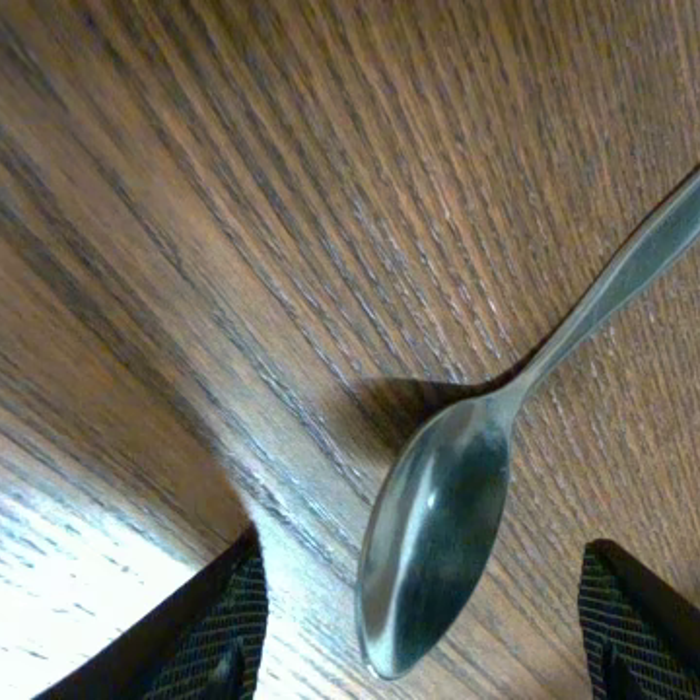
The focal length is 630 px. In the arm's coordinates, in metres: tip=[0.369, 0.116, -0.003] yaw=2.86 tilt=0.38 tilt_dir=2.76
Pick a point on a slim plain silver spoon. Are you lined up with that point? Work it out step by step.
Slim plain silver spoon: at (430, 535)
Going straight down, the gripper lands at: (419, 575)
Gap right in the image ≈ 0.001 m
Gap up in the image ≈ 0.008 m
Image right, in the arm's axes = (cos(yaw), sin(yaw)) = (cos(2.86), sin(2.86)) = (-0.961, 0.278)
Image up, in the arm's axes = (-sin(yaw), cos(yaw)) = (-0.278, -0.961)
Move = gap right × image right + gap up × image up = 0.001 × (-0.961, 0.278) + 0.008 × (-0.278, -0.961) = (-0.003, -0.007) m
Goal = tip + move = (0.369, 0.116) + (-0.003, -0.007) = (0.366, 0.109) m
Distance to move = √((-0.003)² + (-0.007)²) = 0.008 m
Lined up (within 0.02 m)? 0.008 < 0.02, so yes
